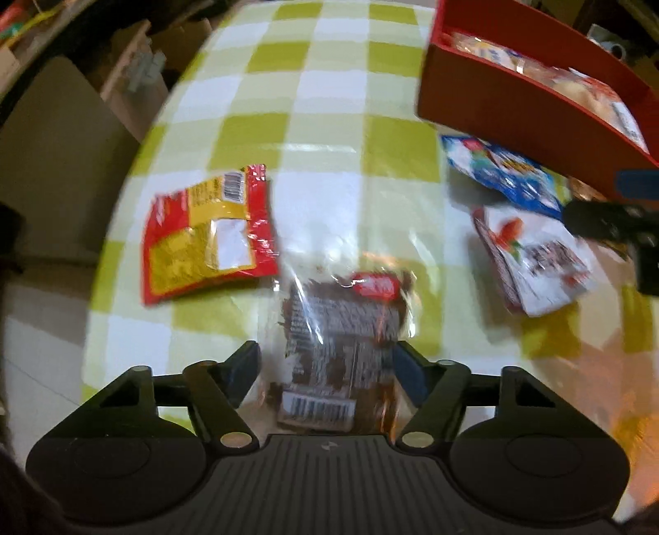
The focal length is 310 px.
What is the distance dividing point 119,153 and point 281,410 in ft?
0.833

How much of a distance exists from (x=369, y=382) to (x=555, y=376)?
12.9cm

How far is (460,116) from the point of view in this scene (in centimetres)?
18.6

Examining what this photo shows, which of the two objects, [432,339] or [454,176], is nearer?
[432,339]

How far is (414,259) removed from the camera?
0.177 metres

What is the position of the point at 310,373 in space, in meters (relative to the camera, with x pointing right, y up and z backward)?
(-0.009, -0.047, -0.148)

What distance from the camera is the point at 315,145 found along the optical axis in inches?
7.89

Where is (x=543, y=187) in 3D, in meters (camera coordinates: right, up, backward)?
(0.149, 0.063, -0.169)

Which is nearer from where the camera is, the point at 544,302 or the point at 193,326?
the point at 544,302

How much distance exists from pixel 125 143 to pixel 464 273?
0.983ft

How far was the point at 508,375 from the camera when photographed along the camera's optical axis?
0.274 feet

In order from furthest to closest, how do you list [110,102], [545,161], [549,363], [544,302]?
[110,102] > [545,161] > [549,363] > [544,302]

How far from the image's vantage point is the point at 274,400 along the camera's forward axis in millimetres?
150

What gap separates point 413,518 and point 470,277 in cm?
15.8

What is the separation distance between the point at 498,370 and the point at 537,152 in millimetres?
164

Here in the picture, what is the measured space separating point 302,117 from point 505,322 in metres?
0.200

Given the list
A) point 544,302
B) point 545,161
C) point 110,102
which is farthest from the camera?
point 110,102

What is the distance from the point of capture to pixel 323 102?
211 millimetres

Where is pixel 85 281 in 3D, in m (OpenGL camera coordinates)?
(-0.473, -0.006, -0.461)

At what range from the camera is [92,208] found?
7.68 inches

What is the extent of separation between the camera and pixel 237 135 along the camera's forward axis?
20.7cm

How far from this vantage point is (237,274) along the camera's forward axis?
6.48 inches

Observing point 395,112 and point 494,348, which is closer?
point 494,348
